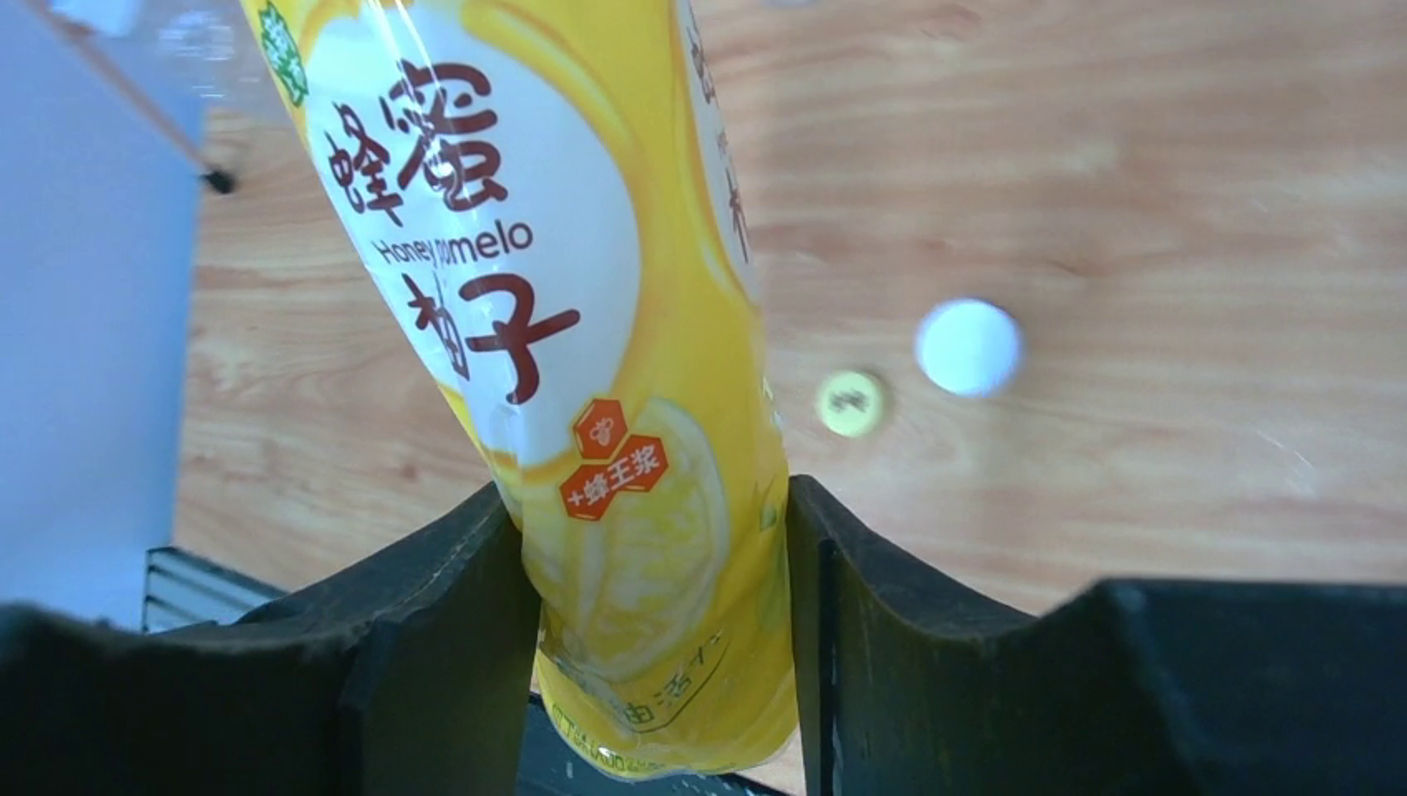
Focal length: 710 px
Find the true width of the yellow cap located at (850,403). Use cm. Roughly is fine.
3 cm wide.

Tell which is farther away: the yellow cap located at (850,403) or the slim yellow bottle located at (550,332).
The yellow cap is further.

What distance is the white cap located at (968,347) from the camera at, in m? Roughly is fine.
The depth is 0.29 m.

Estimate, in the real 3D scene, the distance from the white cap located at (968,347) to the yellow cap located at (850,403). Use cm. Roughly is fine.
Straight line: 6 cm.

